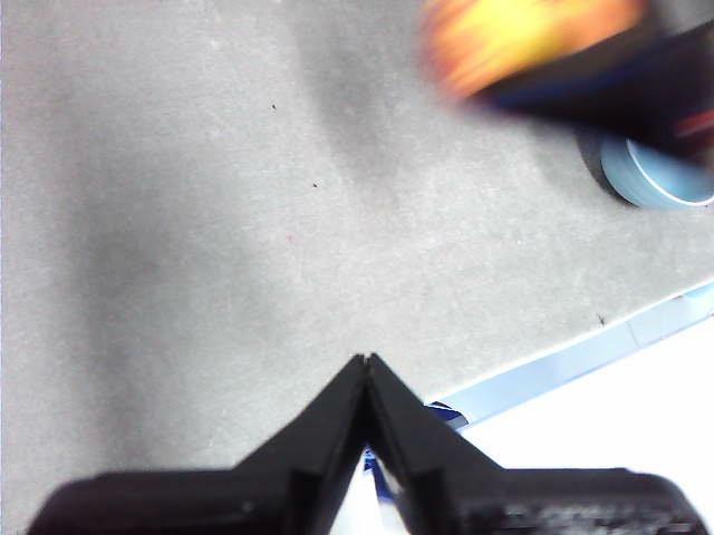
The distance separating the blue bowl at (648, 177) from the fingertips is 414 mm.
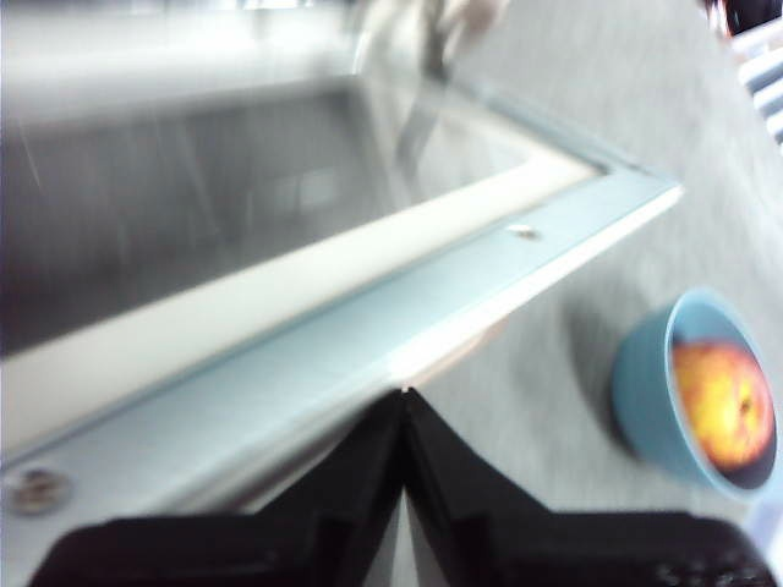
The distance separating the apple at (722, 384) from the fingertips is 276 mm.
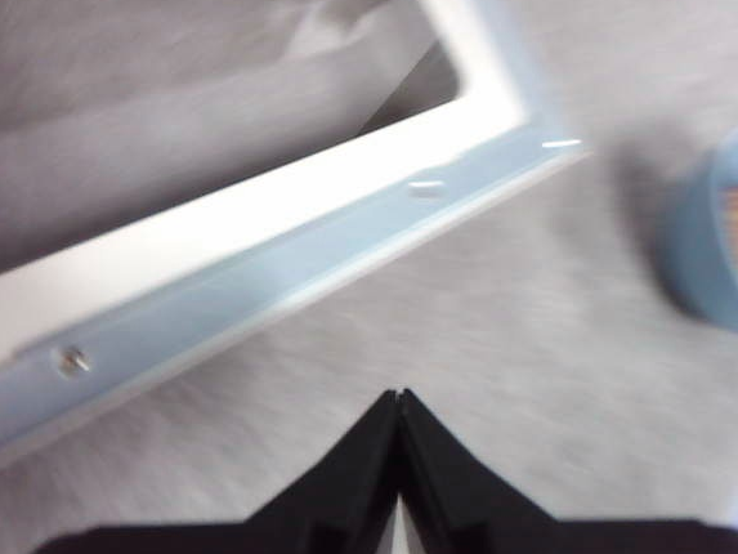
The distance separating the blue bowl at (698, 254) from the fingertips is 251 mm.
